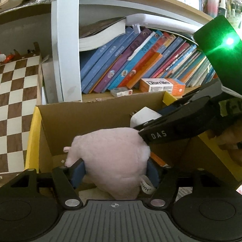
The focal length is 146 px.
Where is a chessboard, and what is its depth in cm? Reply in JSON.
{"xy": [6, 111], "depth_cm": 21.3}
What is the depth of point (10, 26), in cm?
33.3
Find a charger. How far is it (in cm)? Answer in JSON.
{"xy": [144, 115], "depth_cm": 22.8}
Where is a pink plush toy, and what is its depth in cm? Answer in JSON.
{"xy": [113, 156], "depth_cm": 13.1}
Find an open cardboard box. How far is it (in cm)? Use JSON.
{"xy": [84, 117], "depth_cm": 23.9}
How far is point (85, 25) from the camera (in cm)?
43.2
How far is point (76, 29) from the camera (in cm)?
21.2
